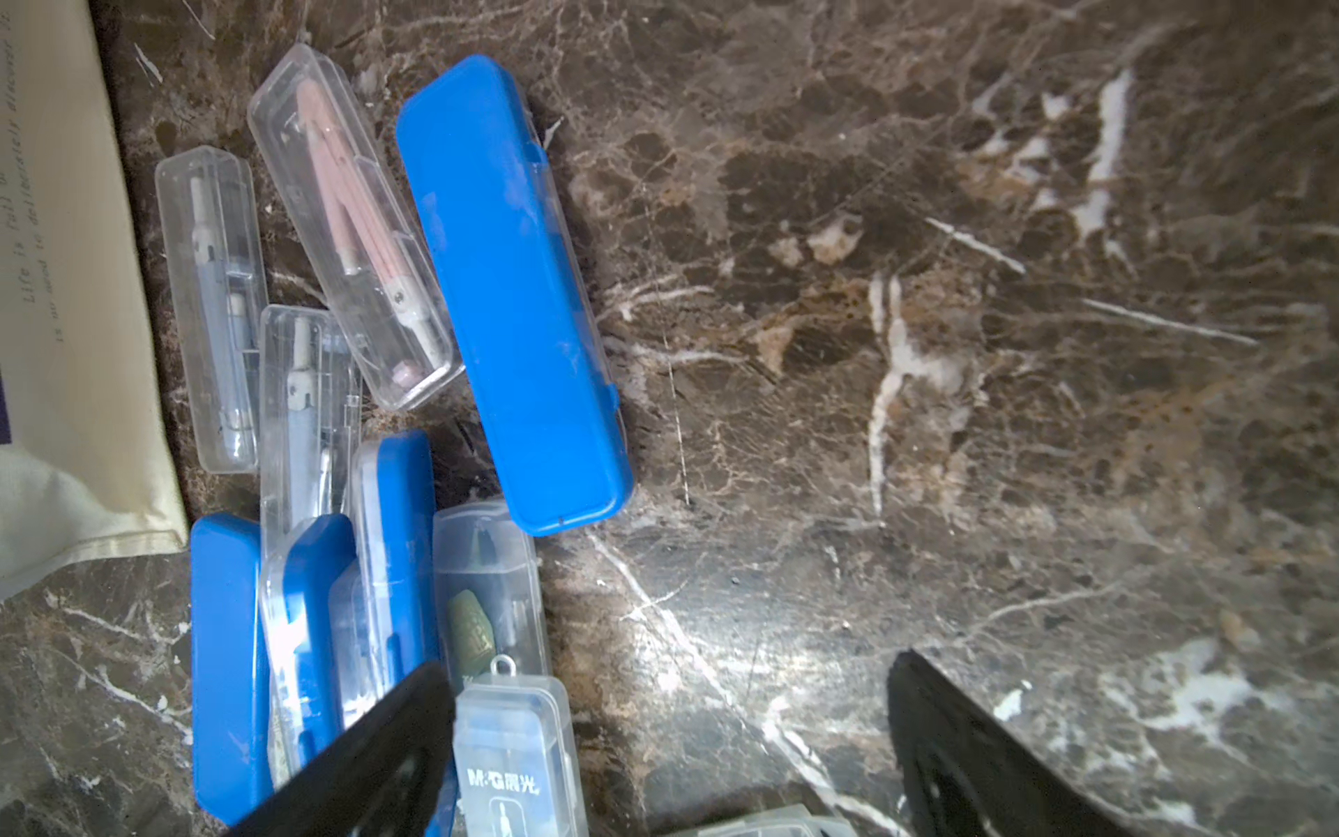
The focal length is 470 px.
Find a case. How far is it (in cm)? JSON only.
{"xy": [314, 137], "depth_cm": 19.4}
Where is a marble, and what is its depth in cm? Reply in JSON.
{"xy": [959, 239], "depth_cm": 13.8}
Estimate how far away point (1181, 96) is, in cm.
12.0
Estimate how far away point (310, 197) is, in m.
0.196
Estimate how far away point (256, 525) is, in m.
0.233
